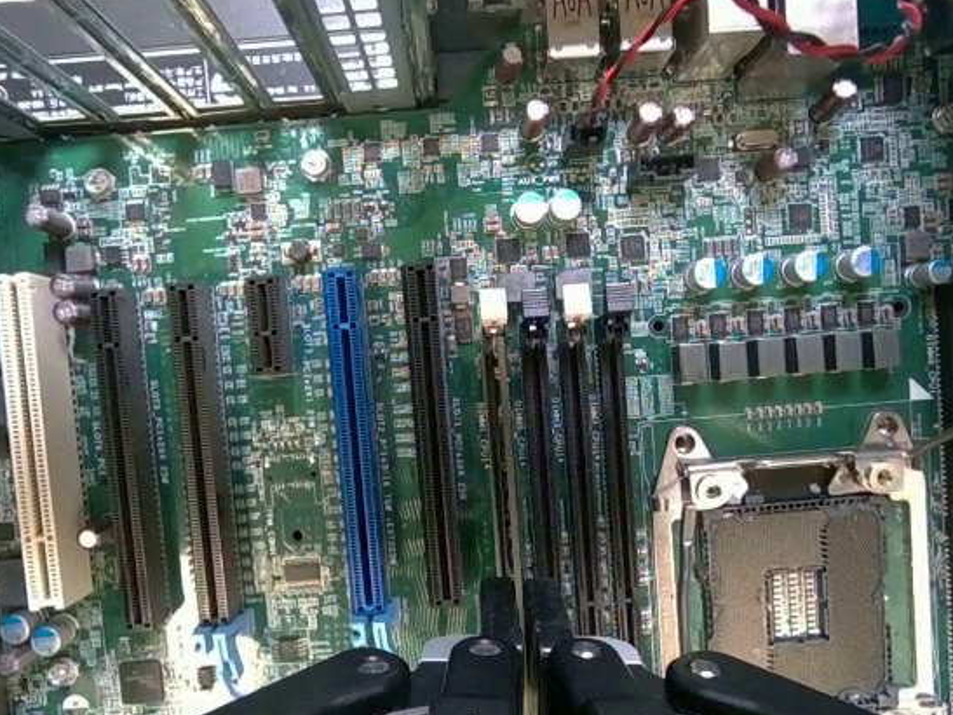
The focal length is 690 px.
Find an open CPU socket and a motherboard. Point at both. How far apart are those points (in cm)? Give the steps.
Open CPU socket: at (798, 583), depth ≈ 19.0 cm
Motherboard: at (312, 487), depth ≈ 19.0 cm
Difference in the image plane ≈ 13.8 cm
Depth difference = 19.0 − 19.0 = 0.0 cm
Total distance = √(difference in the image plane² + depth difference²) = √(13.8² + 0.0²) = 13.8 cm
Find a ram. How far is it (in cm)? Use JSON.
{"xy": [511, 487], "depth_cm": 18.5}
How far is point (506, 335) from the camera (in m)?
0.184
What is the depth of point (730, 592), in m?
0.189
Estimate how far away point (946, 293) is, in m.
0.185
